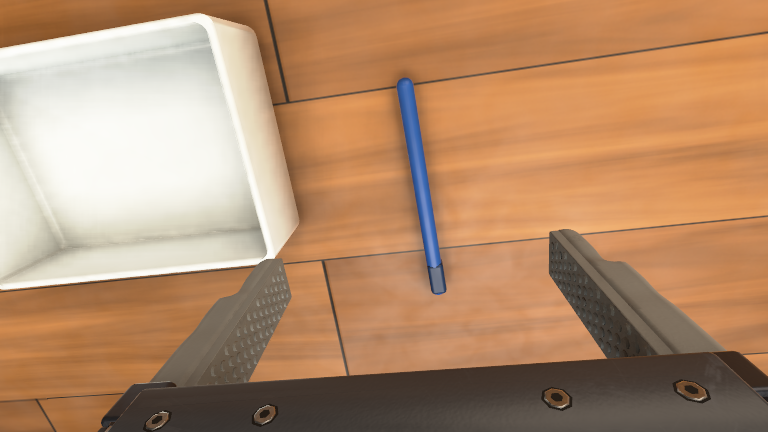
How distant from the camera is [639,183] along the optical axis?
0.865 feet

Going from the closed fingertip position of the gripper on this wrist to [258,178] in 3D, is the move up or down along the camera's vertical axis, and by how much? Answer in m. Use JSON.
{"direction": "up", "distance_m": 0.043}

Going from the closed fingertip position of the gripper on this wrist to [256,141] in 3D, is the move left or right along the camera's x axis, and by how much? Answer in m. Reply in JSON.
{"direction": "left", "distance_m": 0.087}

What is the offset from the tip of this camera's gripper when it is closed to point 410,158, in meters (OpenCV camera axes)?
(0.005, -0.059, 0.094)

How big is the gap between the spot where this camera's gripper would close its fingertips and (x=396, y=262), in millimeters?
136

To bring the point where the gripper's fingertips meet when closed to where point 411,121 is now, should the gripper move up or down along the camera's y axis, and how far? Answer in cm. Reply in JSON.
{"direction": "up", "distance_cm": 8.2}

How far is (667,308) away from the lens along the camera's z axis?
99 mm

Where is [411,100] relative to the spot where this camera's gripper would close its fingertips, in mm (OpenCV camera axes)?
(5, -94, 80)

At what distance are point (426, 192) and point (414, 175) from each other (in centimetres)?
1.5

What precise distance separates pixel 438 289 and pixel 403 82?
150 mm

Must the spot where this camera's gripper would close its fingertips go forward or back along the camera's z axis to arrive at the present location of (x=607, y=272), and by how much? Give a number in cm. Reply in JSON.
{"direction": "back", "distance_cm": 4.5}

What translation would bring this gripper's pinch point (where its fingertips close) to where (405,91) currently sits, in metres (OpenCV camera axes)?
(0.001, -0.099, 0.077)

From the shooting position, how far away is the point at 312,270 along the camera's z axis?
30.5 cm

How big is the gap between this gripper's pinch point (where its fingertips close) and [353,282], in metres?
0.152

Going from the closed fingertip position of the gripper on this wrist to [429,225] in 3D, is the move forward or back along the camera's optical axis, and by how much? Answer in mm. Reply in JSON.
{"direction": "forward", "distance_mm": 109}

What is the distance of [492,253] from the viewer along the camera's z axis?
11.39 inches

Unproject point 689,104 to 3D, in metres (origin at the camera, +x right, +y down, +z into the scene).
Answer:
(0.195, -0.071, 0.244)

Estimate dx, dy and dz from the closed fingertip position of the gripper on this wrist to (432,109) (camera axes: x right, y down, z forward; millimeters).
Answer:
(20, -92, 93)

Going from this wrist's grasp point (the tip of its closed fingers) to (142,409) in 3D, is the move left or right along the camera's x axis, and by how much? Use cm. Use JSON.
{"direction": "left", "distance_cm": 5.9}
